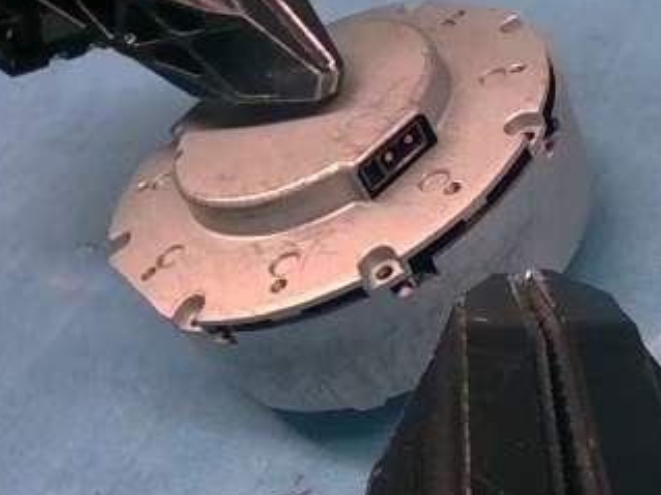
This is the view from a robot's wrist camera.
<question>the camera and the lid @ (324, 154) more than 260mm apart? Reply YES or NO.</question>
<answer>NO</answer>
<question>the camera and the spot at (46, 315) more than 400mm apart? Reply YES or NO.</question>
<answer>NO</answer>
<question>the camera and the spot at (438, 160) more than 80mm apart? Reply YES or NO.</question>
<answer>YES</answer>
